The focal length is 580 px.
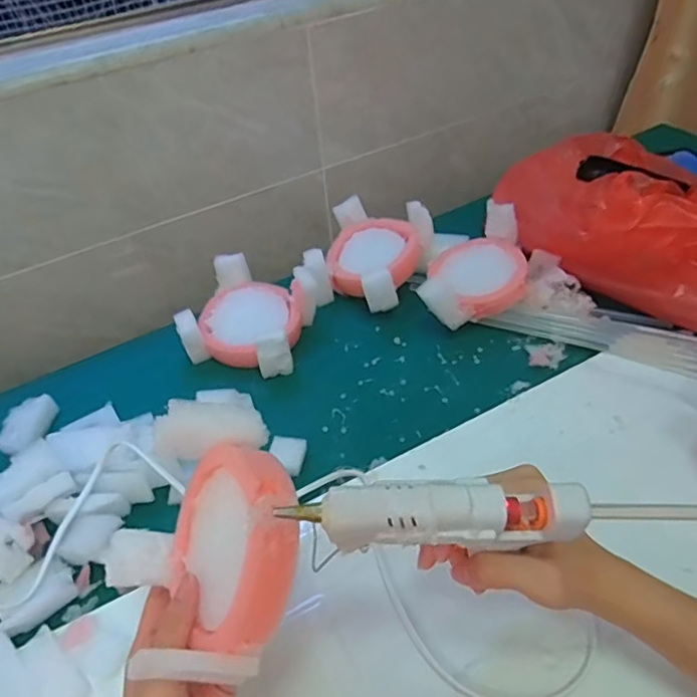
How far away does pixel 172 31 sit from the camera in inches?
23.26

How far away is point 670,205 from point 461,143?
41.0 centimetres

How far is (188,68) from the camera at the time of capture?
1.985 ft

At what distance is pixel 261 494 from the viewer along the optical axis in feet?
0.888

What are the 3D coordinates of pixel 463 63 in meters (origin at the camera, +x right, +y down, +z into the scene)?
(0.156, -0.386, 0.782)

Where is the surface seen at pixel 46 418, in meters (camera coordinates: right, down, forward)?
(-0.275, 0.064, 0.527)

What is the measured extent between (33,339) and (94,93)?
29.8 cm

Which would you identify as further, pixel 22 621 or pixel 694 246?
pixel 694 246

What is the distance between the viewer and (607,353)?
0.527 meters

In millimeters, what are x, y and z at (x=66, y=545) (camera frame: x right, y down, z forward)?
(-204, 143, 419)

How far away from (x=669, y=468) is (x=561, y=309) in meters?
0.181

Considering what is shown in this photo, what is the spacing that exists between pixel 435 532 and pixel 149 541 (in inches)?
6.90

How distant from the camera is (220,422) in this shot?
31.4cm

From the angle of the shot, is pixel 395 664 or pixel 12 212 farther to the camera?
pixel 12 212

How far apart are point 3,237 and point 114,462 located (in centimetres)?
31.0

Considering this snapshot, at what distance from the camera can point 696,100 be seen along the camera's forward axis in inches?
35.52

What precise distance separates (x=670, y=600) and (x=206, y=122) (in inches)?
24.01

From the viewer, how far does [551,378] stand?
51.7 centimetres

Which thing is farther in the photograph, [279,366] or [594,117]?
[594,117]

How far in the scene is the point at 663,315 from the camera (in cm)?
55.3

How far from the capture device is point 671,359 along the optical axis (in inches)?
20.11

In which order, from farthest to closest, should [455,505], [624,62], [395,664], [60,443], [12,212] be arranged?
[624,62] → [12,212] → [60,443] → [395,664] → [455,505]

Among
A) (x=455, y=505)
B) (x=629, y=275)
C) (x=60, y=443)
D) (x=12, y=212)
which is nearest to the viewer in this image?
(x=455, y=505)
